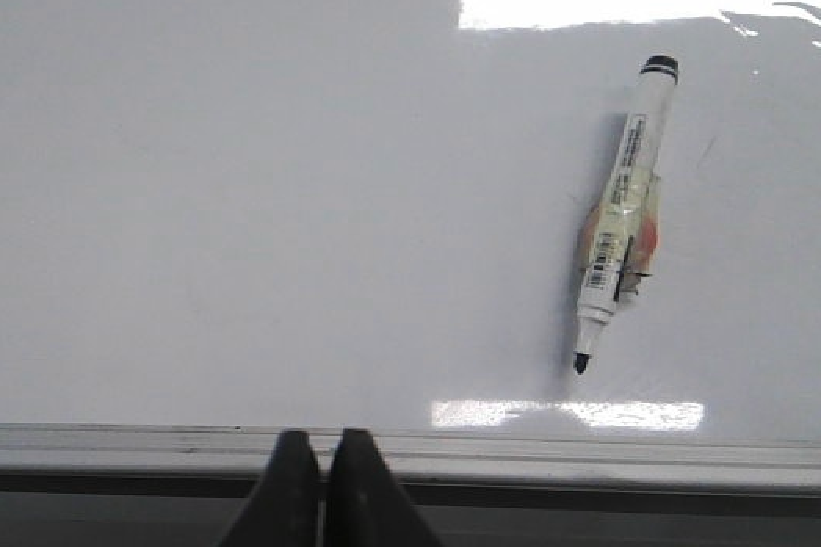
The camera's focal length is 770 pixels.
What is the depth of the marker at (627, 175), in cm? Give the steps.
Actual span ≈ 11.0 cm
Edge pixels: (608, 322), (642, 66)
Apparent span = √((642 - 608)² + (322 - 66)²) = 258 px
Depth = focal length × actual span / apparent span = 770 × 11.0 / 258 = 32.8 cm
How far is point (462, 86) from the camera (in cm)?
35.4
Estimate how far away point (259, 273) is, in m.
0.34
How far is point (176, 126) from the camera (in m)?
0.36
